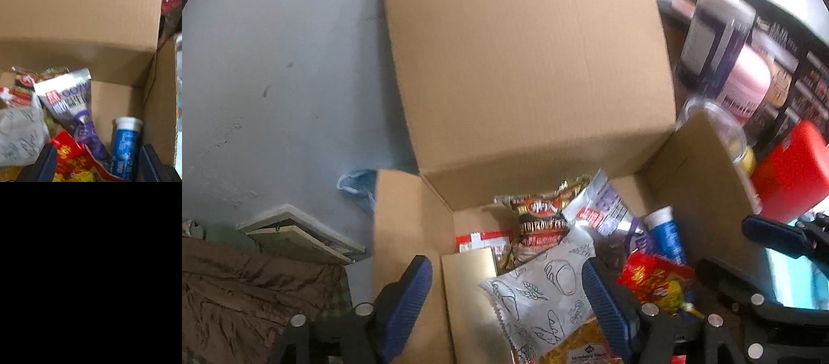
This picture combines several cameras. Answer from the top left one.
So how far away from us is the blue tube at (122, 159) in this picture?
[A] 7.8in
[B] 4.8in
[A] 7.8in

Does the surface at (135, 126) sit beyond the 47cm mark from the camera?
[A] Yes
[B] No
[B] No

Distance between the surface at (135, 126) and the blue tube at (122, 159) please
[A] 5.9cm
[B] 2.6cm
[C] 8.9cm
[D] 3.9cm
[D] 3.9cm

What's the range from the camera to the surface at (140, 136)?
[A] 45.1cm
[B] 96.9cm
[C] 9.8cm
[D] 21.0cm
[D] 21.0cm

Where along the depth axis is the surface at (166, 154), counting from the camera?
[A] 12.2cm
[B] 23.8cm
[A] 12.2cm

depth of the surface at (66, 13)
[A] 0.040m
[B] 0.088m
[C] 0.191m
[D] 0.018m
[C] 0.191m

